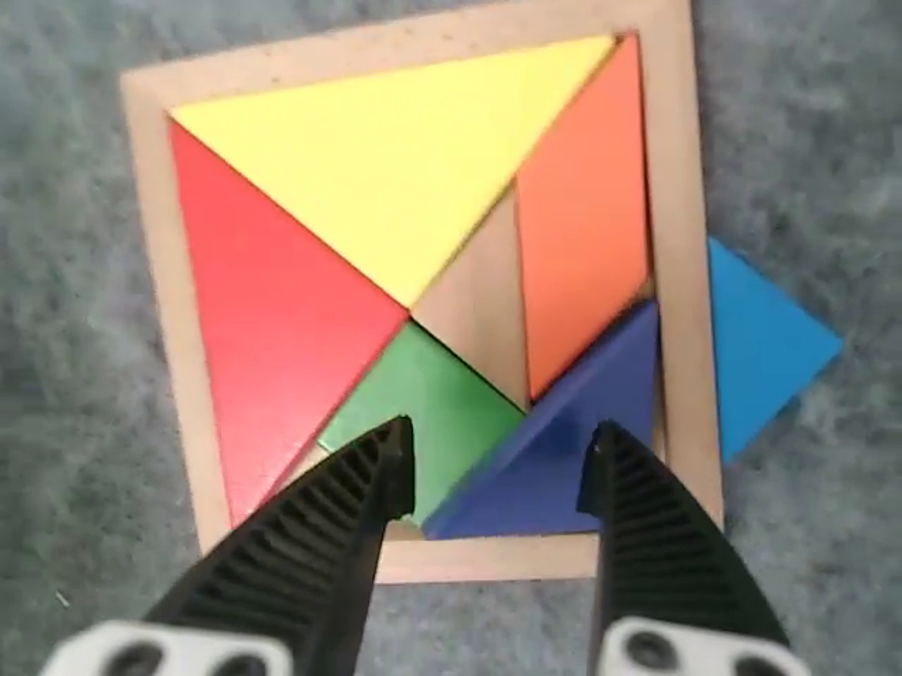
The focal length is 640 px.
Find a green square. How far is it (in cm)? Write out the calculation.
Position in the image: (430, 402)
Edge pixels: (361, 380), (471, 468)
Span in the image = sqrt((471 - 361)**2 + (468 - 380)**2) = 141 px
Actual span ~ 3.4 cm
Depth = focal length * actual span / span in the image = 640 * 3.4 / 141 = 15.4 cm
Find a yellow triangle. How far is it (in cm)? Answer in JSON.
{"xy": [396, 157], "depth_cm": 14.4}
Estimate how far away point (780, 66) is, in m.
0.131
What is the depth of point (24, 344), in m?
0.180
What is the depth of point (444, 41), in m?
0.138
